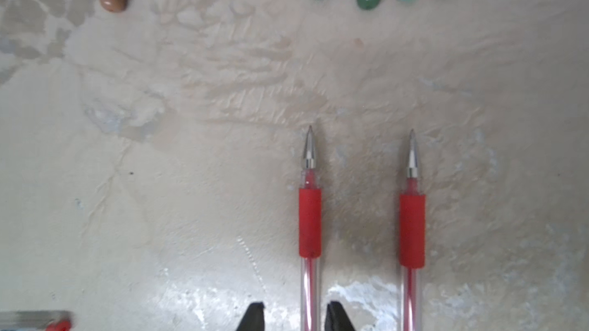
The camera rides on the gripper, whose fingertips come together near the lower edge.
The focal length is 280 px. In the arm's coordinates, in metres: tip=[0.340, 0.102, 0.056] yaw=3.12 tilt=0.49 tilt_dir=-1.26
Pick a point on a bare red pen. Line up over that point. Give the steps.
Bare red pen: pixel (309, 219)
Where the gripper would land: (306, 273)
Error right in the image ≈ 0.002 m
Error up in the image ≈ 0.026 m
Image right, in the arm's axes = (cos(yaw), sin(yaw)) = (cos(3.12), sin(3.12)) = (-1.000, 0.022)
Image up, in the arm's axes = (-sin(yaw), cos(yaw)) = (-0.022, -1.000)
Move = error right * image right + error up * image up = 0.002 * (-1.000, 0.022) + 0.026 * (-0.022, -1.000) = (-0.003, -0.026) m
Goal = tip + move = (0.340, 0.102) + (-0.003, -0.026) = (0.337, 0.076) m
Length of the move = sqrt((-0.003)^2 + (-0.026)^2) = 0.026 m
Lined up before moving (within 0.02 m)? 0.026 >= 0.02, so no
